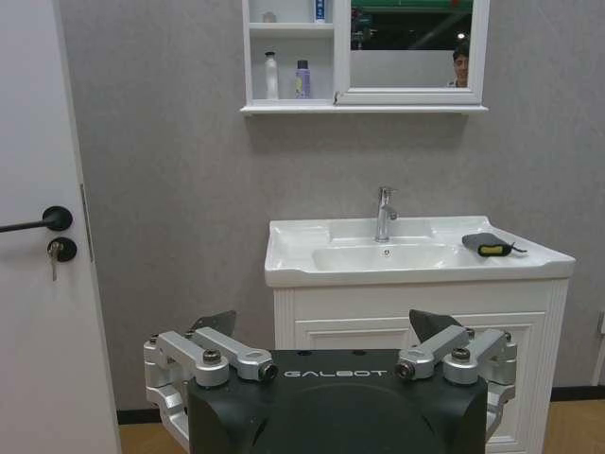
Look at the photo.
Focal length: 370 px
Please determine how far apart the cabinet at 253,57 and the white bottle at 271,77 are. Roughly is fine. Reply in plain English.
=> Around 11cm, point to point.
Which is the closer of the two, the dark towel at 484,244 or the surface at 279,171? Reply in plain English.
=> It looks like the dark towel at 484,244 is nearer.
Looking at this photo, what's the depth of the cabinet at 253,57? Roughly is fine. Reply in plain English.
=> It's about 122cm away.
From where the camera stands, is the surface at 416,184 or the surface at 340,75 closer? Reply in plain English.
=> The surface at 340,75 sits closer.
what is distance of the white bottle at 271,77 to the camera
Roughly is fine. Reply in plain English.
=> 117cm from the camera.
Measure how far the surface at 340,75 and the dark towel at 484,244 are from each other. Roughly is fine. Reply in plain English.
=> Best guess: 67cm.
The surface at 119,308 or the surface at 302,337: which one is nearer the camera? Reply in plain English.
=> Closer: the surface at 302,337
Is the surface at 319,309 out past 60cm from the camera? Write 1 for yes and 0 for no.
=> 1
